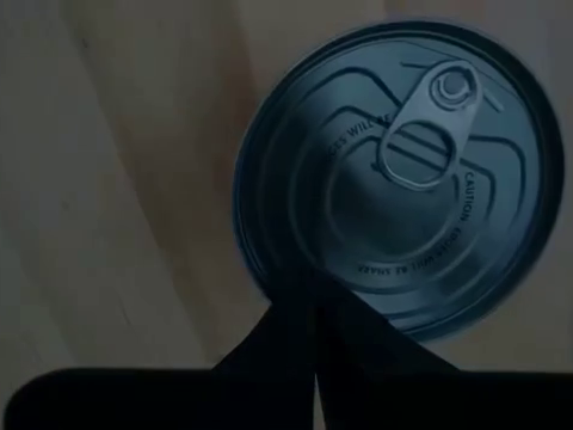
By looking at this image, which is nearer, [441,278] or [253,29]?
[253,29]

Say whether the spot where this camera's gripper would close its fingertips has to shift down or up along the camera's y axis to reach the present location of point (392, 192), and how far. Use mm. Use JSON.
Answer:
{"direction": "up", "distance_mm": 26}

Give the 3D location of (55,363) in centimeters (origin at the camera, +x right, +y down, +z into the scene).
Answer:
(-7.5, 4.8, 12.1)

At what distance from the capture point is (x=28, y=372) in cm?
12.1

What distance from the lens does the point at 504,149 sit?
114 mm

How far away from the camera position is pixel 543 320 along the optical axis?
134 millimetres

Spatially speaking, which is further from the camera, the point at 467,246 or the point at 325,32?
the point at 467,246

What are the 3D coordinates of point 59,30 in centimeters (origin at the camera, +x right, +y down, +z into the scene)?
(-5.7, -4.6, 9.4)

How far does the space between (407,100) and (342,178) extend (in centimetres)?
2.7

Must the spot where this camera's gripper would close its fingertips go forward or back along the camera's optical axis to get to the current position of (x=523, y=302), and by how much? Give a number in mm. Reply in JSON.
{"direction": "forward", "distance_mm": 22}

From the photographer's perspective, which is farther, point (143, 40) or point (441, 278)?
point (441, 278)

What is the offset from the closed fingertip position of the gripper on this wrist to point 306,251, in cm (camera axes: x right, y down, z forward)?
(-0.1, -0.8, 0.8)

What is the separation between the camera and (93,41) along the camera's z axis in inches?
3.76

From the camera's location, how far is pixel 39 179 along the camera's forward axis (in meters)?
0.104

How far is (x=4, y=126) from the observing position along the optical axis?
9.9 centimetres

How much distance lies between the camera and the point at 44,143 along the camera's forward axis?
0.102 metres

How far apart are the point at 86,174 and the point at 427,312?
111mm

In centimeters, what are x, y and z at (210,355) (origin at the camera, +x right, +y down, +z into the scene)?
(-2.5, 4.6, 12.6)

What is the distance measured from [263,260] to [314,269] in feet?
0.052

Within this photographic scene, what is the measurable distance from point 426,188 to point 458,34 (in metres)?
0.041

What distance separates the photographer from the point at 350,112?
108mm

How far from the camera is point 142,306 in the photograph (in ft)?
0.388

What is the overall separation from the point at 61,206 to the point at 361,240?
8.7cm

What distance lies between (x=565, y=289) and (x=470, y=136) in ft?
0.213

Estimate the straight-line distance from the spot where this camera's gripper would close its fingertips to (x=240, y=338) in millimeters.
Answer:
34
